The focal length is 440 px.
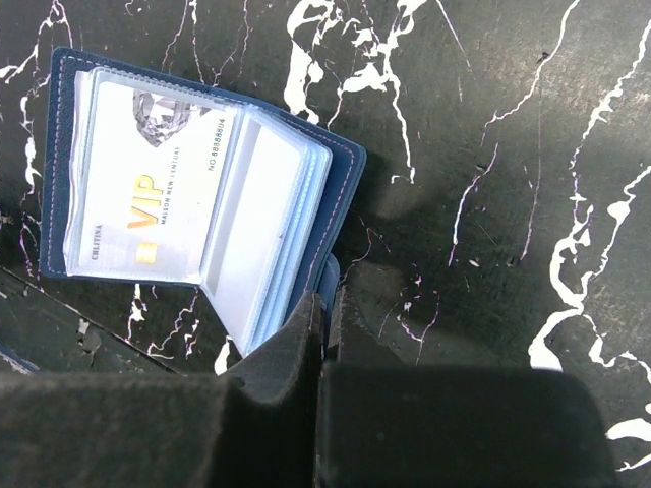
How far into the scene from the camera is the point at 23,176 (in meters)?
0.284

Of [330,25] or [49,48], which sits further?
[49,48]

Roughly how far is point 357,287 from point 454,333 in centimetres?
4.9

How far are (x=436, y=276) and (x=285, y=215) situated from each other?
0.074 metres

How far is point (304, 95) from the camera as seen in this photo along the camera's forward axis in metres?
0.198

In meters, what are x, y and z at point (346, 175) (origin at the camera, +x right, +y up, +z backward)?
(0.008, 0.025, -0.159)

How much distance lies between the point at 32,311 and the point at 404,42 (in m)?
0.300

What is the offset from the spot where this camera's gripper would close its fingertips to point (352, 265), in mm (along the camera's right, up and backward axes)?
(11, 9, -58)

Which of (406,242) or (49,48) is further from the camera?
(49,48)

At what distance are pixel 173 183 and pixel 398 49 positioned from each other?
0.113m

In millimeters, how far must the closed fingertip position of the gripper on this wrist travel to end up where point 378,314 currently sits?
64

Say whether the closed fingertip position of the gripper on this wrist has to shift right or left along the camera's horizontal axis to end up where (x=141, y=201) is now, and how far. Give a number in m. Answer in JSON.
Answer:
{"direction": "left", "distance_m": 0.083}

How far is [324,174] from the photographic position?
0.157m

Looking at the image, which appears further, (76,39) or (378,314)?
(76,39)

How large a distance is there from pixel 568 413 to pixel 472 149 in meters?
0.158

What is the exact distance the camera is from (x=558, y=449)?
1.13 inches

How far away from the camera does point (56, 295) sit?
29.7 cm

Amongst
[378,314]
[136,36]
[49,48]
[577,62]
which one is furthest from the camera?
[49,48]

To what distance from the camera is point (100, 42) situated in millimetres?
238

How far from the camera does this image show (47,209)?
199mm

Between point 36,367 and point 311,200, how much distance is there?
0.281 m

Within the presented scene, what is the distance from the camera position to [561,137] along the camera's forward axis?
0.527ft

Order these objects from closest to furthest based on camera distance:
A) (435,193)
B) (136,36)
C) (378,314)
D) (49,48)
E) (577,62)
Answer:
(577,62) → (435,193) → (378,314) → (136,36) → (49,48)

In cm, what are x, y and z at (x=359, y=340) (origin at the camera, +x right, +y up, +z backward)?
(0.8, -2.1, -9.7)

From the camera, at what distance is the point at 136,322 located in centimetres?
27.2

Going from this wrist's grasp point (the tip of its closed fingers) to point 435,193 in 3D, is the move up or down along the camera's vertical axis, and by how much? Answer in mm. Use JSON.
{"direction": "up", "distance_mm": 40}

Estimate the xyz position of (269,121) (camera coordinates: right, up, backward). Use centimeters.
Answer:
(-2.2, 4.9, -17.9)
